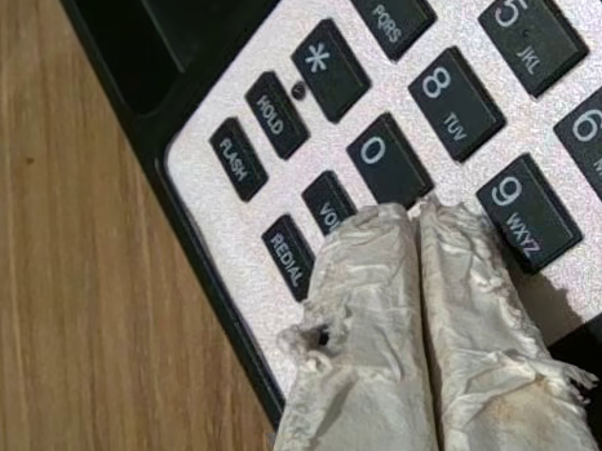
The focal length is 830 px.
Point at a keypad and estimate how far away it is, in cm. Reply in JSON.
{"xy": [532, 47], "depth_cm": 12.1}
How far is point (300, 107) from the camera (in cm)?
15.0
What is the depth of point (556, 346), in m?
0.123
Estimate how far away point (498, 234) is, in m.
0.127
